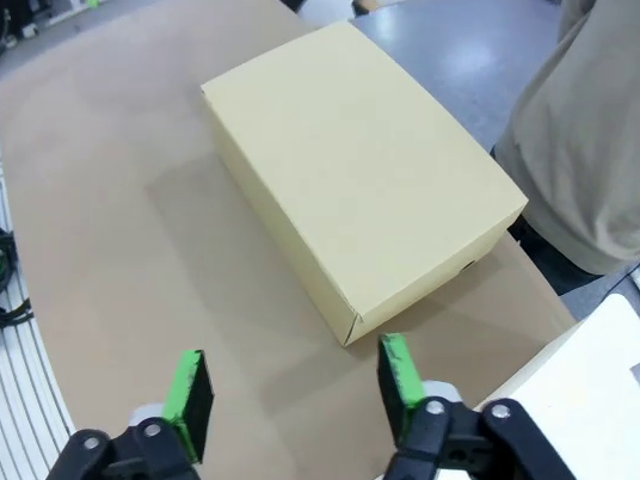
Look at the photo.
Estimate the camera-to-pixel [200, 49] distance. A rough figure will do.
766 mm
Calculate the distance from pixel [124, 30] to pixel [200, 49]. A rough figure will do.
252 mm
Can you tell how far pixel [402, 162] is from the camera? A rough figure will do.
427 mm
